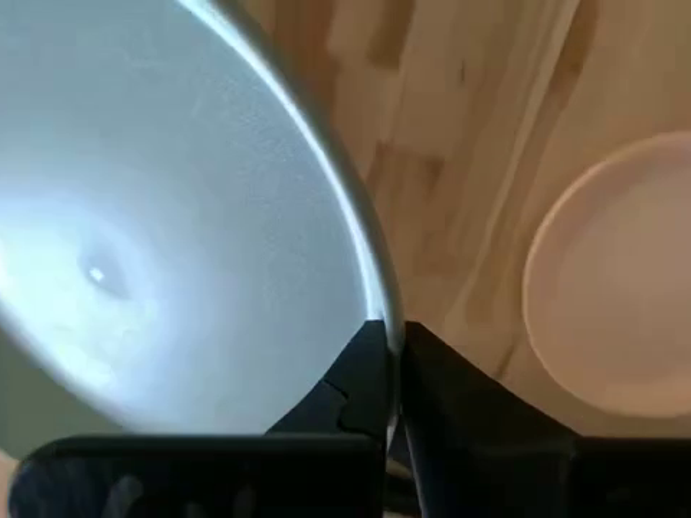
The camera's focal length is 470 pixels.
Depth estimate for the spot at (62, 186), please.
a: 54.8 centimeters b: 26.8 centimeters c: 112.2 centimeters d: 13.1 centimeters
d: 13.1 centimeters
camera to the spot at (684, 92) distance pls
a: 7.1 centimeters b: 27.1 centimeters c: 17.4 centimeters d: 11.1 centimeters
b: 27.1 centimeters
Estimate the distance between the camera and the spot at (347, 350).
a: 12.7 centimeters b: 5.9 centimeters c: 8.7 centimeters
c: 8.7 centimeters
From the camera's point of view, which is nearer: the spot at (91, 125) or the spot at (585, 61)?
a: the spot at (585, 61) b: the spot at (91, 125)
b: the spot at (91, 125)
